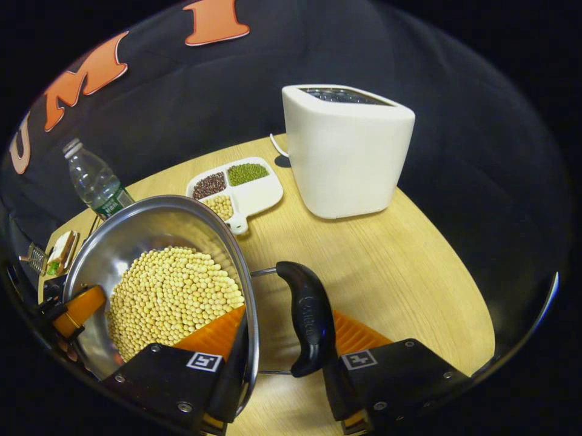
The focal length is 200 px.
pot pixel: <144, 230>
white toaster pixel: <347, 151>
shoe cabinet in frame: nope
